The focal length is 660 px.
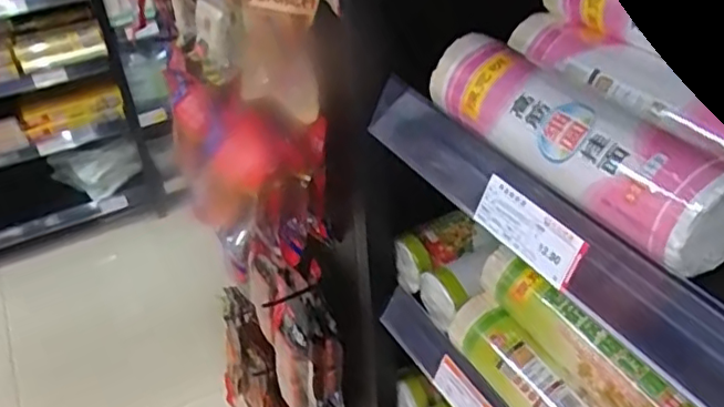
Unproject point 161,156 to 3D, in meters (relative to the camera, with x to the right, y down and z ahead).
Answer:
(-0.686, -0.159, 2.223)

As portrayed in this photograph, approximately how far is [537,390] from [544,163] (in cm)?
22.4

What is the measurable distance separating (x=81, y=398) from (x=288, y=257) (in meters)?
1.12

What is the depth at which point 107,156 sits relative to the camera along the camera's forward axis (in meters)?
2.05

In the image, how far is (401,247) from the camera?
2.324 feet

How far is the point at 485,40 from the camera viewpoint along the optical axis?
526 mm

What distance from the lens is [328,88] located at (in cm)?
62.3

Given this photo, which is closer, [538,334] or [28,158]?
[538,334]

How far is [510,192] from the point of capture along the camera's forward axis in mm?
465

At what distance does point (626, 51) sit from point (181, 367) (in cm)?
165.6

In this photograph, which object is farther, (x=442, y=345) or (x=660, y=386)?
(x=442, y=345)

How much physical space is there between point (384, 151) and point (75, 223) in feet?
5.69

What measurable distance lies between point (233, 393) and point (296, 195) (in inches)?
27.69

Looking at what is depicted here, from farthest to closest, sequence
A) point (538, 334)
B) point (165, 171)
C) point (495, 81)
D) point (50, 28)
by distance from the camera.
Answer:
point (165, 171), point (50, 28), point (538, 334), point (495, 81)

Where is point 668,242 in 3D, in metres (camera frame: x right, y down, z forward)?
(0.169, 0.022, 0.367)

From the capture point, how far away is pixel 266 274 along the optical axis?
0.97 meters

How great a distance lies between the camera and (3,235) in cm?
196.1

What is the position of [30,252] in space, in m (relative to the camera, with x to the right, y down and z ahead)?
(-1.043, 0.153, 2.029)

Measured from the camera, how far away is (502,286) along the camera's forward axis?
60.1 cm

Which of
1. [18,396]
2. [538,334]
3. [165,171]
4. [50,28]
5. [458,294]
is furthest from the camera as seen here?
[165,171]

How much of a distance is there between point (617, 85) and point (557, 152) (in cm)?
8.7

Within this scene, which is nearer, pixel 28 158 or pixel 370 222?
pixel 370 222

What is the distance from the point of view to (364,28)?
552mm
